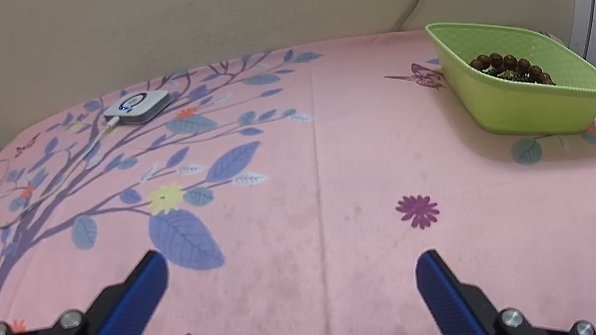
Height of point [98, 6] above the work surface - 0.15 m
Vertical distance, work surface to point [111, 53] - 0.07 m
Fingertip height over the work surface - 0.03 m
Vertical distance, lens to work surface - 0.14 m
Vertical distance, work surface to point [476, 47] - 0.03 m
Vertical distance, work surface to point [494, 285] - 0.00 m
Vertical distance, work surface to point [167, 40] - 0.06 m
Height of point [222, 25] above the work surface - 0.06 m
